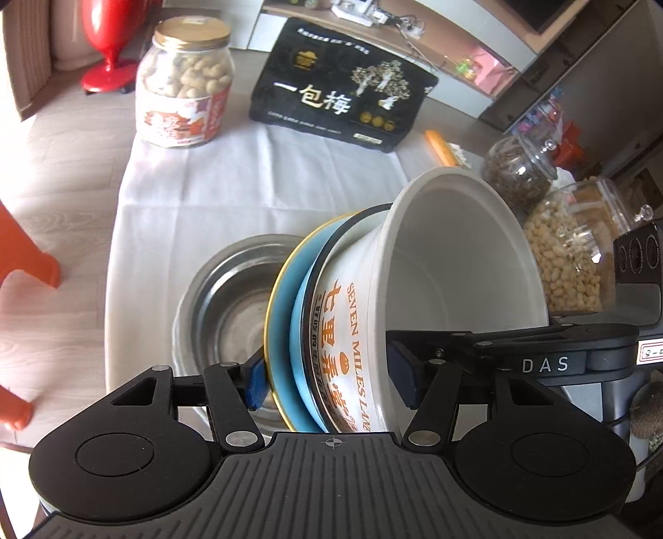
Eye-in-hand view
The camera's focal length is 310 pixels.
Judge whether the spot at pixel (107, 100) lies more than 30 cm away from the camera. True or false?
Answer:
true
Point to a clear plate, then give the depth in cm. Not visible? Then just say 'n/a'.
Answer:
n/a
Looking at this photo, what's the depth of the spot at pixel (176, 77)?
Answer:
25.2 cm
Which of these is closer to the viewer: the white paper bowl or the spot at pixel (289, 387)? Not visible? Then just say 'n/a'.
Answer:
the spot at pixel (289, 387)
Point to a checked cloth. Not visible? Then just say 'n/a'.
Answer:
n/a
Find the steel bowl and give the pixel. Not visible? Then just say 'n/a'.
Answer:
(232, 307)
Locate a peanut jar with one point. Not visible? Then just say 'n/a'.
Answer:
(182, 83)
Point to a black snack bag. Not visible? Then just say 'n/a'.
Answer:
(343, 86)
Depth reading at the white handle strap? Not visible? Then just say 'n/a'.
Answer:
n/a
